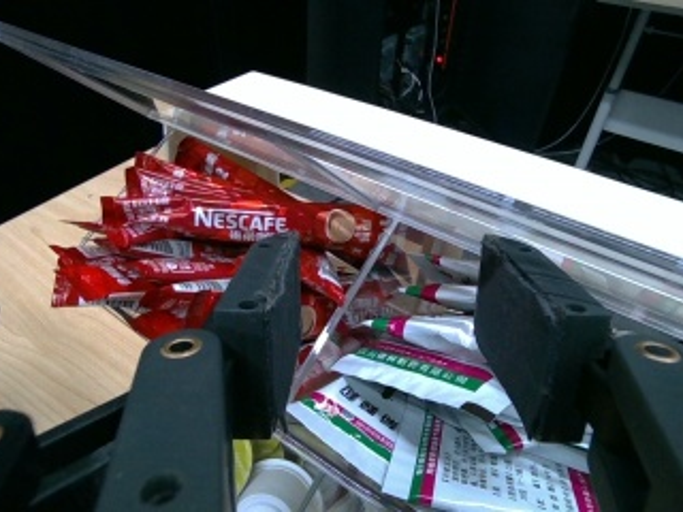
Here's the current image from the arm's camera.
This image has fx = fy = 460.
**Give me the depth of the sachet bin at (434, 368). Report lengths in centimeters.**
16.5 cm.

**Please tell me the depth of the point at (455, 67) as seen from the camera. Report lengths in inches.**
I'd estimate 73.5 in.

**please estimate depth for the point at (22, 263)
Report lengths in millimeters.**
Somewhere near 515 mm.

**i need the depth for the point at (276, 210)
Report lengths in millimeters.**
It's 207 mm away.

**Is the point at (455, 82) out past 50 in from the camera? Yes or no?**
yes

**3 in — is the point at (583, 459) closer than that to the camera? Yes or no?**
no

